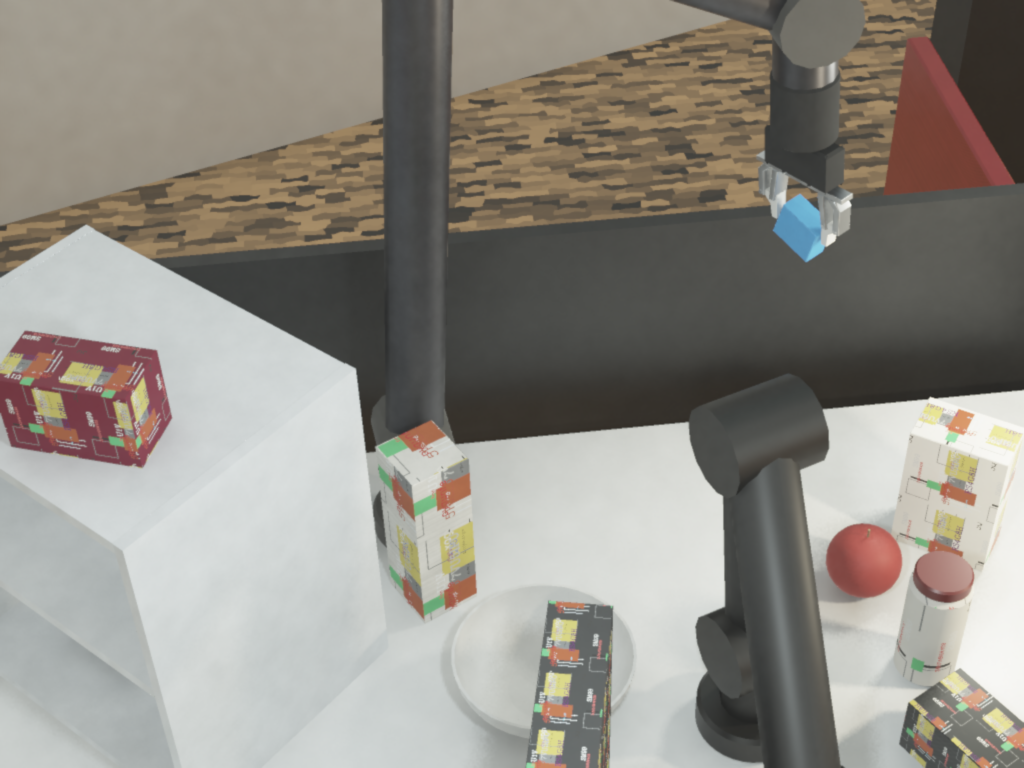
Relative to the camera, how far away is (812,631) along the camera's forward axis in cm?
133.1

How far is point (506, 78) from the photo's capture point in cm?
416.7

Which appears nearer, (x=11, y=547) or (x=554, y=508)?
(x=11, y=547)

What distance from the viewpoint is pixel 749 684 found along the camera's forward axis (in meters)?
1.483

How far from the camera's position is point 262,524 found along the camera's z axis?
141.2 cm

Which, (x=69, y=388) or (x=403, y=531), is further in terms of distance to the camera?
(x=403, y=531)

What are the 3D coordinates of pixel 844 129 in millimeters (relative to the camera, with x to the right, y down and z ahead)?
(808, -618, 3974)

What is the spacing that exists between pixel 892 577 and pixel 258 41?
252.1 cm

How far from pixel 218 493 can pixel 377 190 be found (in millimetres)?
2549

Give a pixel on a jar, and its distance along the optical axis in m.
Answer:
(934, 617), 1.554 m

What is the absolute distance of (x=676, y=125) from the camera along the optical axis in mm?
4006

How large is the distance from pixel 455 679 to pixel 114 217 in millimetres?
2454

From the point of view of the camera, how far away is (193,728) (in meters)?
1.455

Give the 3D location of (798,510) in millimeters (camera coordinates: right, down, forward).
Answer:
(237, 105, 1353)

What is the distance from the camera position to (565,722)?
48.99 inches

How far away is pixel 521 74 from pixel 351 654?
2.771 m

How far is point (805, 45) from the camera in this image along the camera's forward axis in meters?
1.460
